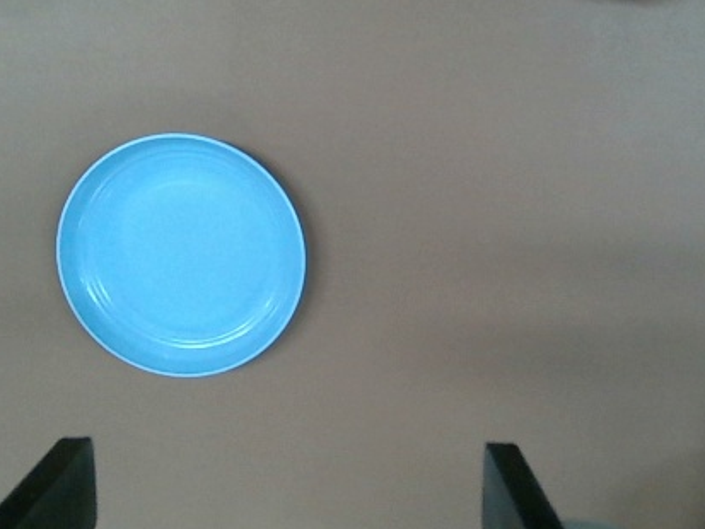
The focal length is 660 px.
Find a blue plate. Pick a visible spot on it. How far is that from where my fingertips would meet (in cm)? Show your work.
Where the fingertips would meet: pixel (295, 458), depth ≈ 16.4 cm
Blue plate: pixel (181, 239), depth ≈ 54.0 cm
Ahead = object depth - fingertip depth = 54.0 - 16.4 = 37.6 cm
Right of the fingertips ≈ -11.8 cm
Down from the fingertips ≈ -4.2 cm
Total distance = sqrt(ahead^2 + right^2 + down^2) = sqrt(37.6^2 + (-11.8)^2 + (-4.2)^2) = 39.6 cm
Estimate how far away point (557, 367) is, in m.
0.557
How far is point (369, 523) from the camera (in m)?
0.587
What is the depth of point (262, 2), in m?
0.508
